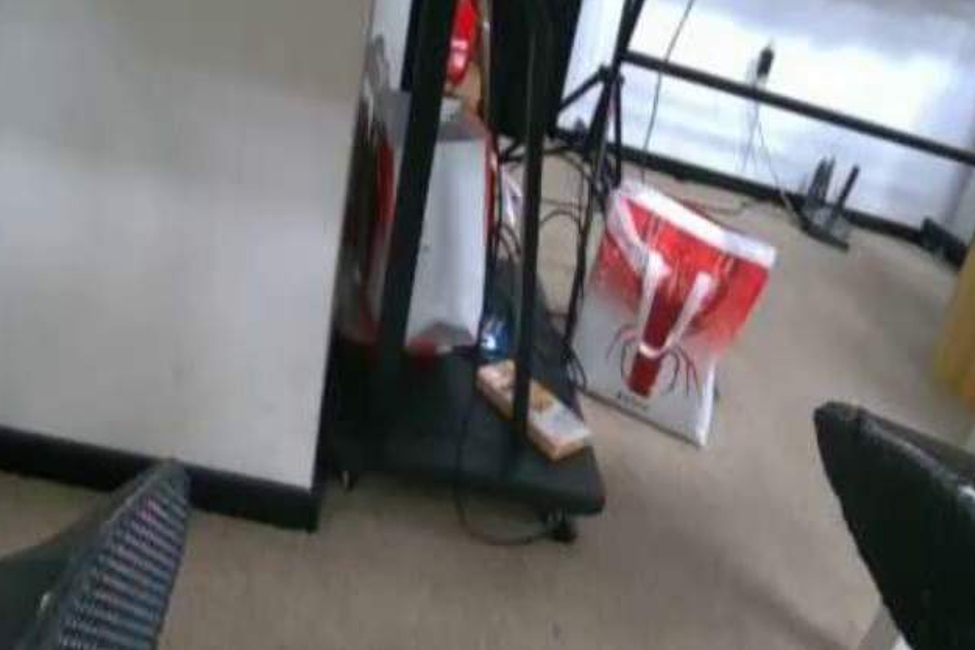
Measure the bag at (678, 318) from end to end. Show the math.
Physical size ~ 25.6 cm
Edges: (587, 283), (731, 338)
Size in the image = sqrt((731 - 587)**2 + (338 - 283)**2) = 154 px
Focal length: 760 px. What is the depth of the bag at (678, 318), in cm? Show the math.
Depth = focal length * physical size / size in the image = 760 * 25.6 / 154 = 126.3 cm
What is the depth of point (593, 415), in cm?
138.4
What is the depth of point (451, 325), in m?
1.135
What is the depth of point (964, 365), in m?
1.895
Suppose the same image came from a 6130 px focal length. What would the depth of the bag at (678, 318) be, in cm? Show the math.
Depth = focal length * physical size / size in the image = 6130 * 25.6 / 154 = 1019.0 cm
